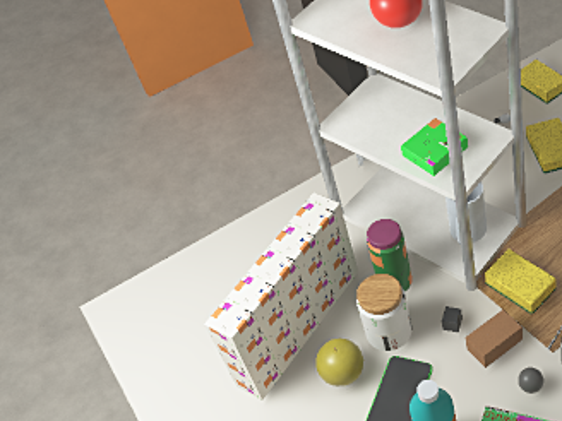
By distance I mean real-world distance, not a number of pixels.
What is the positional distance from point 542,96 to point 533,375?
2.174 feet

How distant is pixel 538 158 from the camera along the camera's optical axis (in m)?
1.76

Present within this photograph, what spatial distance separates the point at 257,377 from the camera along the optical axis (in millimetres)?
1545

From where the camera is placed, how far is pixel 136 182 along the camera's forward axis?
116.52 inches

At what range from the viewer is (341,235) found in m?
1.61

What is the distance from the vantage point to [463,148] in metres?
1.50

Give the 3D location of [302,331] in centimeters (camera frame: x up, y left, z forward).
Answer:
(-20.5, -3.7, 161.3)

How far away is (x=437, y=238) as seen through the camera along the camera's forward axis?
5.558 feet

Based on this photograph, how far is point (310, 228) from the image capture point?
60.69 inches

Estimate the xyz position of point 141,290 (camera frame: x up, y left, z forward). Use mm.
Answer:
(-146, 253, 1795)

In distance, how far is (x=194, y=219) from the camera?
2.81 m

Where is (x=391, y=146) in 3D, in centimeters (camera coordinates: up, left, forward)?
(10.7, -18.3, 155.2)

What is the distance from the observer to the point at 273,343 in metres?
1.55
